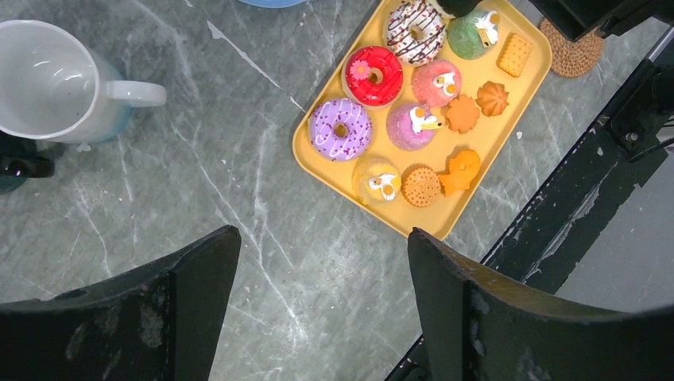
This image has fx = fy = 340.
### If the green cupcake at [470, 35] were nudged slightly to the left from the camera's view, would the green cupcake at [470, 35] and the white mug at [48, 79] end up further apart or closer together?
closer together

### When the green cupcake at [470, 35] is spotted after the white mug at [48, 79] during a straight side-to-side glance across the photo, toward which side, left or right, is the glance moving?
right

